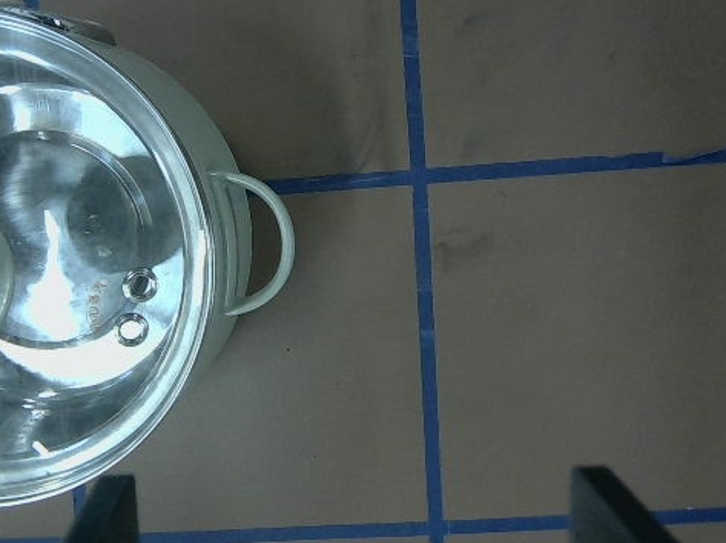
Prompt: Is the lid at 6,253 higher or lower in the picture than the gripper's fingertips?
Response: Higher.

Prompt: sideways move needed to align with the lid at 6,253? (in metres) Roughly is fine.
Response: Left 0.14 metres.

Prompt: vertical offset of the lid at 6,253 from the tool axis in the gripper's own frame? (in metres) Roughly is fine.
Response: Up 0.03 metres.

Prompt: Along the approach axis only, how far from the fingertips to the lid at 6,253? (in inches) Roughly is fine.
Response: 6 inches.

